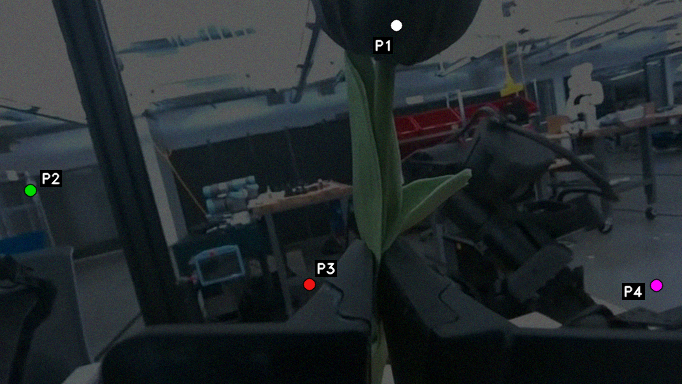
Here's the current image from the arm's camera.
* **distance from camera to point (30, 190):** 3.63 m
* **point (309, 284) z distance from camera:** 2.92 m
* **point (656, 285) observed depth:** 2.24 m
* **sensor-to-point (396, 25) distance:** 0.08 m
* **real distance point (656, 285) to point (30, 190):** 5.61 m
